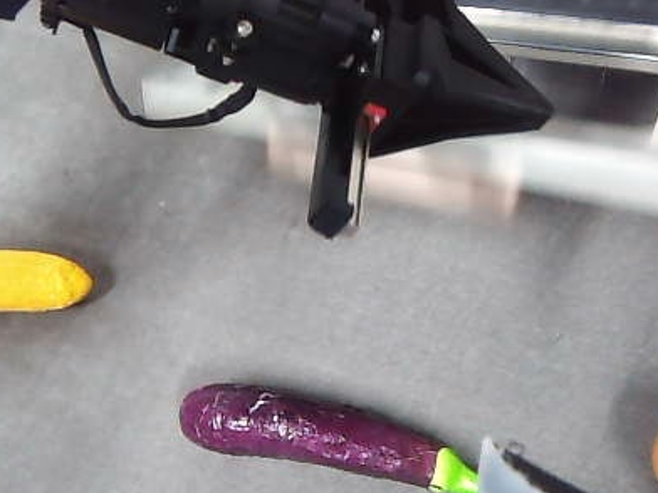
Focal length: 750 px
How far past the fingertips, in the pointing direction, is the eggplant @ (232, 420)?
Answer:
24.3 cm
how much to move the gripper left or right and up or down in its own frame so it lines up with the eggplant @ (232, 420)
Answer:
left 0.2 cm, then down 12.6 cm
